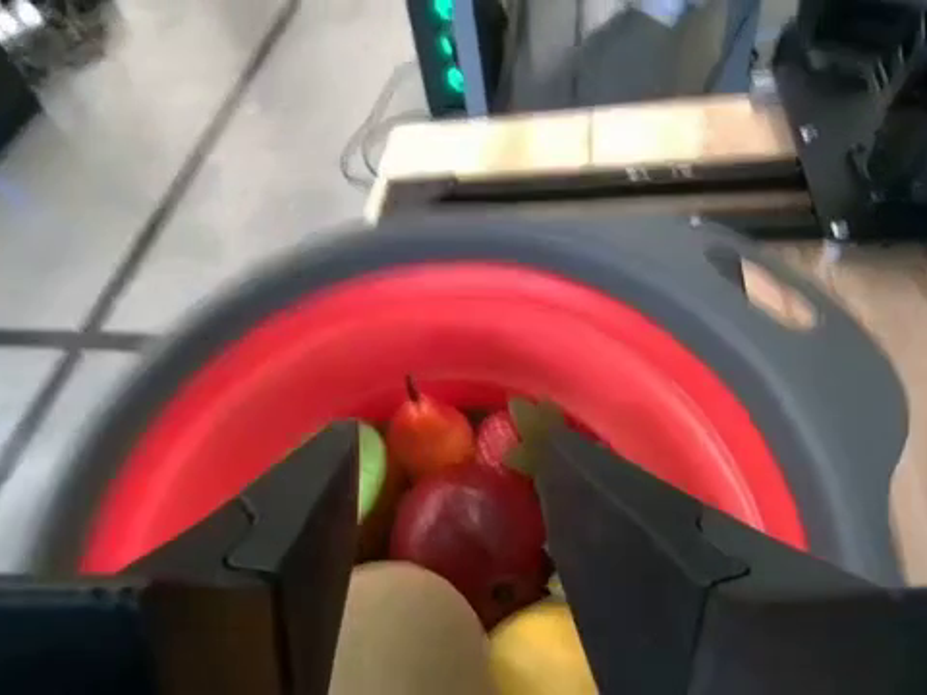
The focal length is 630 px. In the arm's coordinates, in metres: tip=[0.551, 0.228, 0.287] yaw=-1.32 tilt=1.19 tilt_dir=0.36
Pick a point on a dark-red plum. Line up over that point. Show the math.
Dark-red plum: at (464, 531)
Going straight down, the gripper lands at: (511, 624)
Gap right in the image: about -0.009 m
Gap up in the image: about 0.022 m
Image right, in the arm's axes = (cos(yaw), sin(yaw)) = (cos(-1.32), sin(-1.32)) = (0.248, -0.969)
Image up, in the arm's axes = (-sin(yaw), cos(yaw)) = (0.969, 0.248)
Move = gap right * image right + gap up * image up = -0.009 * (0.248, -0.969) + 0.022 * (0.969, 0.248) = (0.019, 0.014) m
Goal = tip + move = (0.551, 0.228) + (0.019, 0.014) = (0.570, 0.242) m
Length of the move = sqrt(0.019^2 + 0.014^2) = 0.024 m
Lined up already (within 0.02 m)? 0.024 >= 0.02, so no
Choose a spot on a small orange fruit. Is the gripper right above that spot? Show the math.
Small orange fruit: at (429, 435)
Going straight down, the gripper lands at: (511, 624)
Gap right in the image: about -0.016 m
Gap up in the image: about 0.057 m
Image right, in the arm's axes = (cos(yaw), sin(yaw)) = (cos(-1.32), sin(-1.32)) = (0.248, -0.969)
Image up, in the arm's axes = (-sin(yaw), cos(yaw)) = (0.969, 0.248)
Move = gap right * image right + gap up * image up = -0.016 * (0.248, -0.969) + 0.057 * (0.969, 0.248) = (0.051, 0.030) m
Goal = tip + move = (0.551, 0.228) + (0.051, 0.030) = (0.602, 0.258) m
Length of the move = sqrt(0.051^2 + 0.030^2) = 0.059 m
Lined up (within 0.02 m)? 0.059 >= 0.02, so no
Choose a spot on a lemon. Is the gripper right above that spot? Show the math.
Lemon: at (537, 653)
Going straight down, the gripper lands at: (511, 624)
Gap right in the image: about 0.005 m
Gap up in the image: about -0.009 m
Image right, in the arm's axes = (cos(yaw), sin(yaw)) = (cos(-1.32), sin(-1.32)) = (0.248, -0.969)
Image up, in the arm's axes = (-sin(yaw), cos(yaw)) = (0.969, 0.248)
Move = gap right * image right + gap up * image up = 0.005 * (0.248, -0.969) + (-0.009) * (0.969, 0.248) = (-0.007, -0.007) m
Goal = tip + move = (0.551, 0.228) + (-0.007, -0.007) = (0.544, 0.221) m
Length of the move = sqrt((-0.007)^2 + (-0.007)^2) = 0.010 m
Lined up (within 0.02 m)? 0.010 < 0.02, so yes
